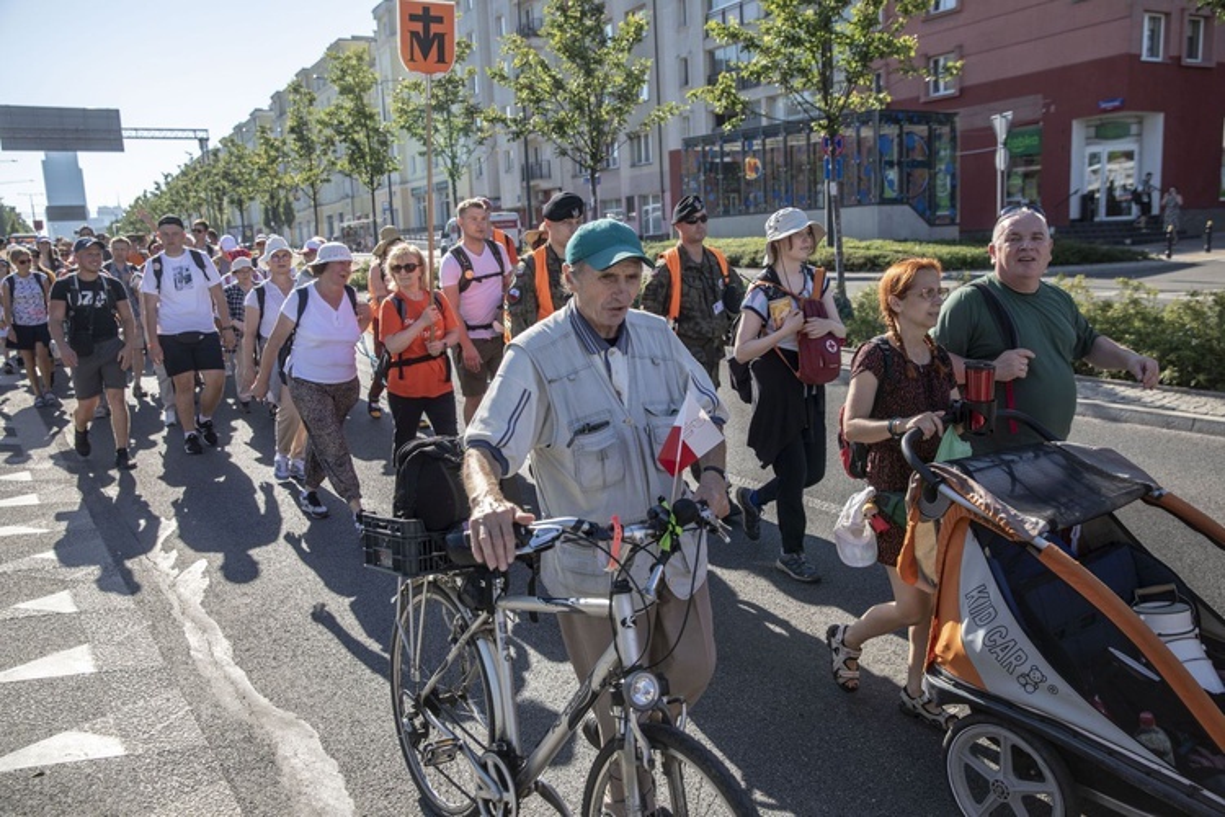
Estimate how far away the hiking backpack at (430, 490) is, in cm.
289.1
